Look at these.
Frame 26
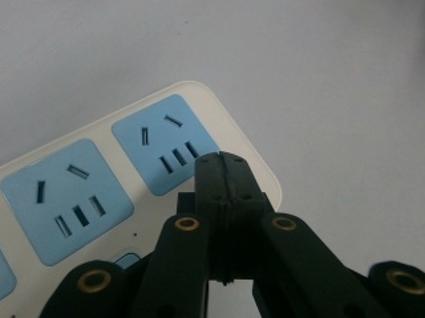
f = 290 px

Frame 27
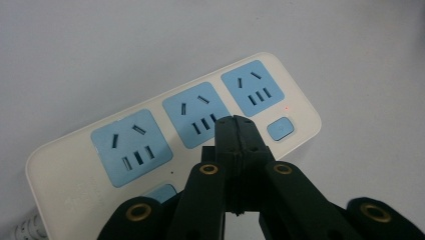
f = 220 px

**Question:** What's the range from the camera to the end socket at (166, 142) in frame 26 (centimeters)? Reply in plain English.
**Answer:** From where the picture was taken, the end socket at (166, 142) in frame 26 is about 11.5 centimeters away.

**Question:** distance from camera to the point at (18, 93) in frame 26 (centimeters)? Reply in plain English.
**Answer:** From where the picture was taken, the point at (18, 93) in frame 26 is about 13.4 centimeters away.

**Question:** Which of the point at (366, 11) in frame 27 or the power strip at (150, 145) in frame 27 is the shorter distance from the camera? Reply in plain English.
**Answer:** Comparing how far the point at (366, 11) in frame 27 and the power strip at (150, 145) in frame 27 are from the camera, the nearer is the power strip at (150, 145) in frame 27.

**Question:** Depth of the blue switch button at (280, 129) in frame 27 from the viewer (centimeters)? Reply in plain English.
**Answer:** Looking through the camera, the blue switch button at (280, 129) in frame 27 is about 14.0 centimeters away.

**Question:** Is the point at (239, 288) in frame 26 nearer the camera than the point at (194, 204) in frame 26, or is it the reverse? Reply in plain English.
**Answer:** Of the point at (194, 204) in frame 26 and the point at (239, 288) in frame 26, the one nearer the lens is the point at (194, 204) in frame 26.

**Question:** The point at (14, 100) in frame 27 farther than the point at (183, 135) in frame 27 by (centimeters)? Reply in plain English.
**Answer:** The front-to-back separation from the point at (183, 135) in frame 27 back to the point at (14, 100) in frame 27 is 2.1 centimeters.

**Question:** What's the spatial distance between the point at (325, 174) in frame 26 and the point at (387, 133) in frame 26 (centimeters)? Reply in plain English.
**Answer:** The segment joining the point at (325, 174) in frame 26 and the point at (387, 133) in frame 26 has a length of 6.2 centimeters.

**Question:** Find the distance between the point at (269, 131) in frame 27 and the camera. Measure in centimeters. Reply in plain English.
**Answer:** The distance from the camera to the point at (269, 131) in frame 27 comes out to 13.8 centimeters.

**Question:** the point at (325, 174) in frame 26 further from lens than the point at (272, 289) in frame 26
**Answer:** yes

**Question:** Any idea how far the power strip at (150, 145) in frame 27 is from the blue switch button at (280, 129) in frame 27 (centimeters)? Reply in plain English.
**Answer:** Between the power strip at (150, 145) in frame 27 and the blue switch button at (280, 129) in frame 27, the distance is 8.0 centimeters.

